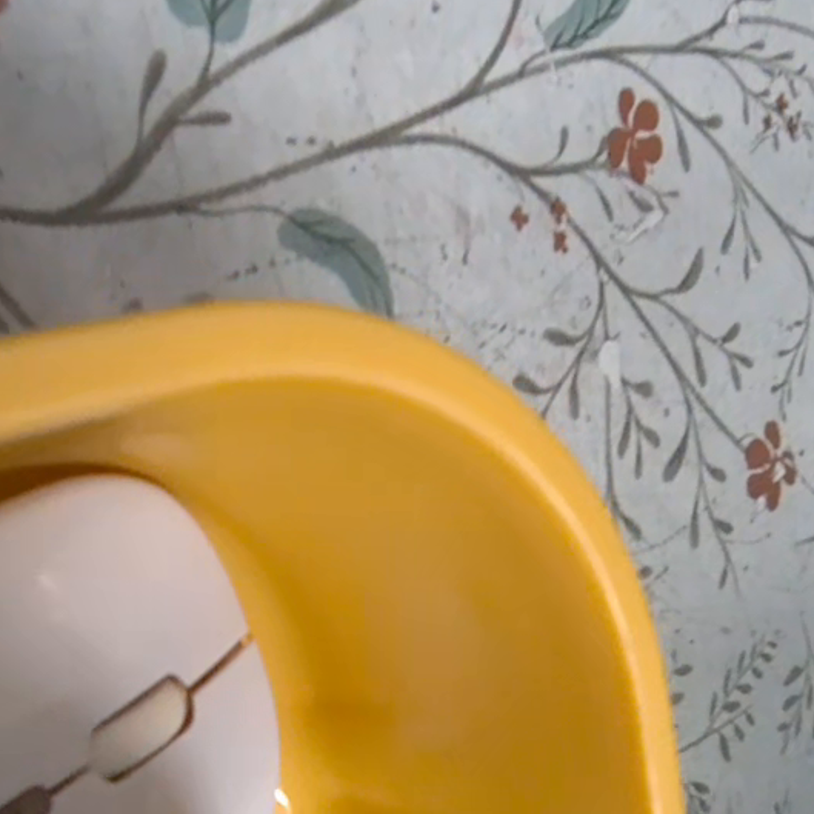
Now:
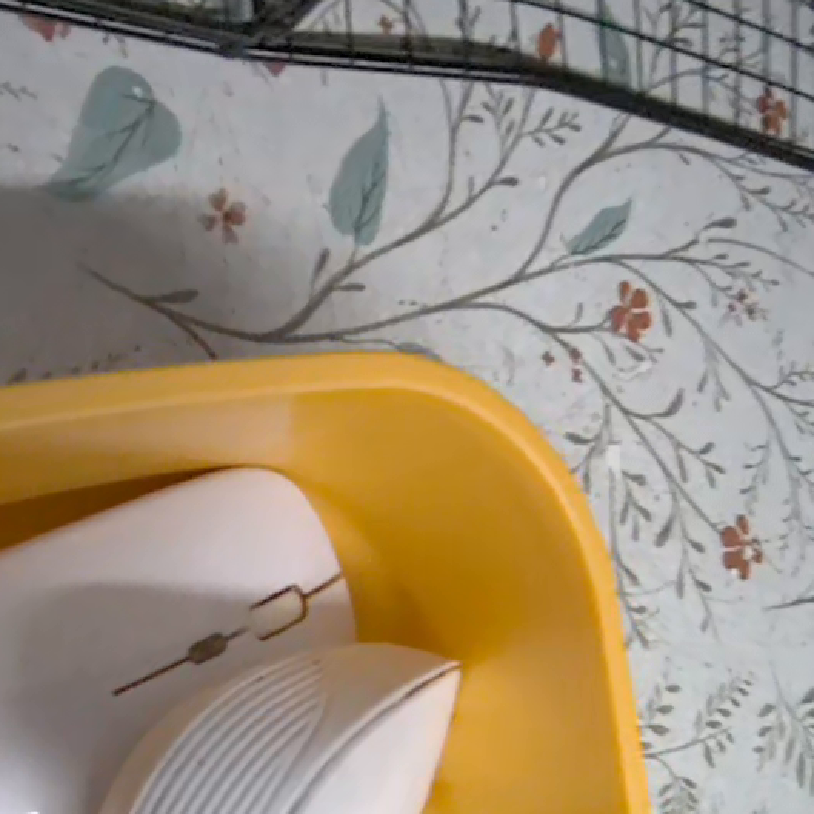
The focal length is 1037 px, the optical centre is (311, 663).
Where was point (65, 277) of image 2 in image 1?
out of view
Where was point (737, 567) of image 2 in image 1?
[765, 493]
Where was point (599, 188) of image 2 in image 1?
out of view
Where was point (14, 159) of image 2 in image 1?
out of view
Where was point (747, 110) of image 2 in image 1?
out of view
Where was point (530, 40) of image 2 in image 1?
out of view
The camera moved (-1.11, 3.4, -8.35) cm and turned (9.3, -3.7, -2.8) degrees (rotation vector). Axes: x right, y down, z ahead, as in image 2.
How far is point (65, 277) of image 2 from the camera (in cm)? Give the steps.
Match in image 1: out of view, so can't triangulate
Depth ~ 20.4 cm
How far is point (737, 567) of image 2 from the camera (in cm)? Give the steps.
Match in image 1: (765, 493)
Lens distortion: small, but non-square pixels can throw off triangulation
Depth ~ 30.8 cm
